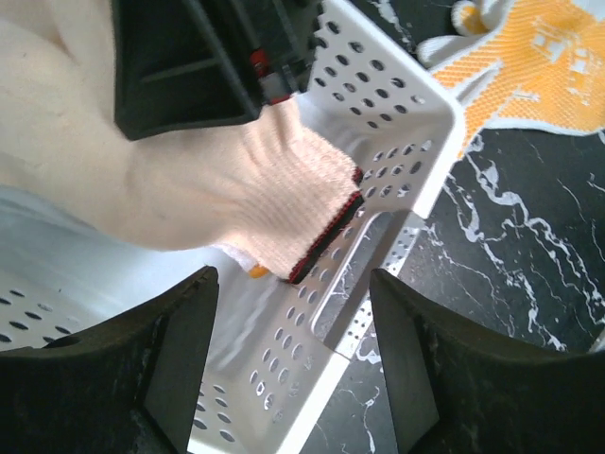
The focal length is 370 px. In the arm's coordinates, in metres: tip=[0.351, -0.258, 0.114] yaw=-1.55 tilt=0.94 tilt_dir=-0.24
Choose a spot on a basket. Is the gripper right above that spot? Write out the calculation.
Basket: at (285, 345)
Going straight down, the gripper lands at: (264, 268)
Gap right in the image ~ 0.017 m
Gap up in the image ~ -0.046 m
Image right, in the arm's axes = (cos(yaw), sin(yaw)) = (cos(-1.55), sin(-1.55)) = (0.021, -1.000)
Image up, in the arm's axes = (-sin(yaw), cos(yaw)) = (1.000, 0.021)
Move = gap right * image right + gap up * image up = 0.017 * (0.021, -1.000) + (-0.046) * (1.000, 0.021) = (-0.046, -0.018) m
Goal = tip + move = (0.351, -0.258) + (-0.046, -0.018) = (0.305, -0.276) m
Distance to move = sqrt((-0.046)**2 + (-0.018)**2) = 0.049 m
Lined up (within 0.02 m)? 0.049 >= 0.02, so no
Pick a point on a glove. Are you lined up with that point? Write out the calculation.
Glove: at (261, 188)
Going straight down, the gripper lands at: (264, 268)
Gap right in the image ~ -0.005 m
Gap up in the image ~ 0.039 m
Image right, in the arm's axes = (cos(yaw), sin(yaw)) = (cos(-1.55), sin(-1.55)) = (0.021, -1.000)
Image up, in the arm's axes = (-sin(yaw), cos(yaw)) = (1.000, 0.021)
Move = gap right * image right + gap up * image up = -0.005 * (0.021, -1.000) + 0.039 * (1.000, 0.021) = (0.039, 0.006) m
Goal = tip + move = (0.351, -0.258) + (0.039, 0.006) = (0.390, -0.252) m
Distance to move = sqrt(0.039**2 + 0.006**2) = 0.039 m
Lined up (within 0.02 m)? 0.039 >= 0.02, so no
